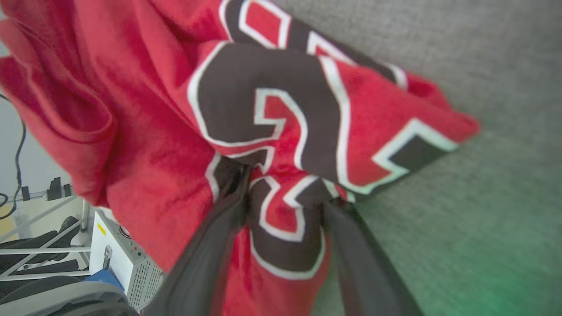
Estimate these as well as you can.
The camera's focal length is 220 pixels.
> The point at (91, 45) is it farther from camera than the point at (337, 68)?
yes
> Depth order question: does the point at (67, 58) come after the point at (202, 252) going away from the camera?
yes
> Please report the distance between the lens and the point at (235, 203). (in centimetres) A rough figure will do. Leave out the unit.
8
> From where this photo was taken, how far away is the point at (208, 250), in centimetres? A rough figure will do. Leave out the unit.
7
